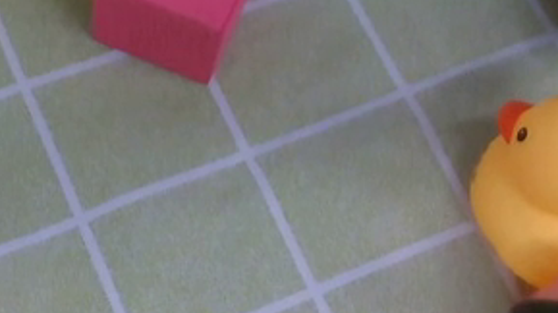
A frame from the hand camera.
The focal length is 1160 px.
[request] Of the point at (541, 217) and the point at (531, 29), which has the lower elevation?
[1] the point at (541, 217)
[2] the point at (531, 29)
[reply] [2]
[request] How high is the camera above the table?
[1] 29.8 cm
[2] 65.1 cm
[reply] [1]
